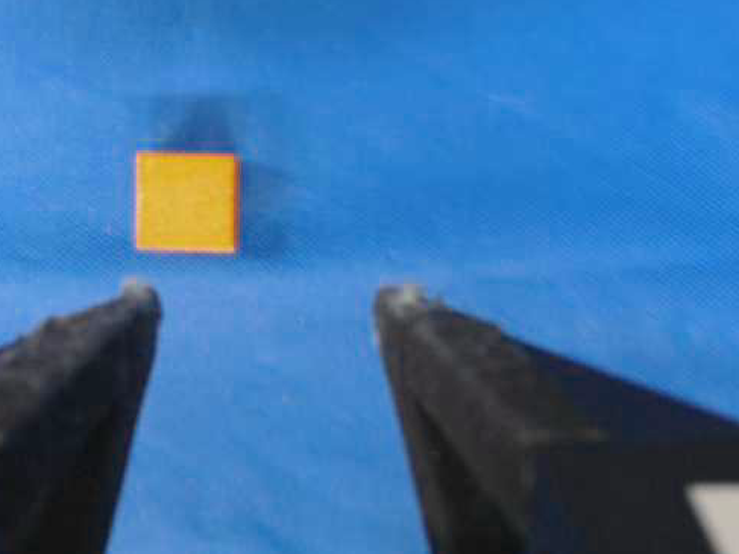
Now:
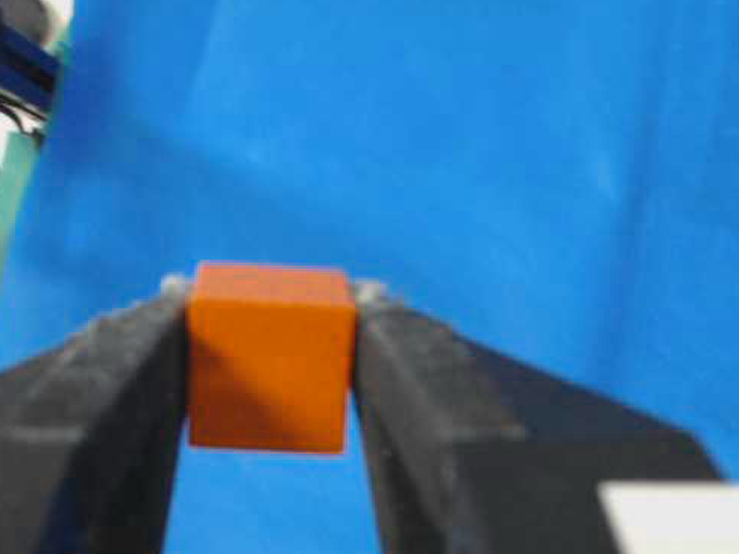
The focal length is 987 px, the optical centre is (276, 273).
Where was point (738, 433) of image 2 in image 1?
[37, 259]
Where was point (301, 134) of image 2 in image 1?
out of view
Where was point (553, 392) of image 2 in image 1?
on the gripper
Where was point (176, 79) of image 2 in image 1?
out of view
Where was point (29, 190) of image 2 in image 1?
out of view
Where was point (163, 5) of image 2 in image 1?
out of view
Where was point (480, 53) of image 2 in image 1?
out of view
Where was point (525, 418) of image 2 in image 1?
on the gripper
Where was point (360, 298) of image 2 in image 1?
moved
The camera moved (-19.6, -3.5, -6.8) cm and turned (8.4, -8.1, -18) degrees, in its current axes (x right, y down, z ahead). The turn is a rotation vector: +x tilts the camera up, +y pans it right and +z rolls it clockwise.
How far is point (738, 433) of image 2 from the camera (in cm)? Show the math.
Same point in image 1: (37, 259)
Lens distortion: small
Corrected for the turn = (37, 259) rotated by (-8.4, 8.1, 18) degrees = (171, 350)
Parallax in x = 171 − 738 = -567 px
Pixels from centre = 171 − 276 = -105 px
Depth = (focal length × move right − pixels from centre × move ahead) / parallax = (987 × (-19.6) − (-105) × (-6.8)) / (-567) = (-19345.2 − 714) / (-567) = -20059.2 / (-567) = 35.4 cm
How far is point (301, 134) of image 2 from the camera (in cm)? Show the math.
Same point in image 1: out of view, so can't triangulate
Depth by eye ≈ 38.2 cm
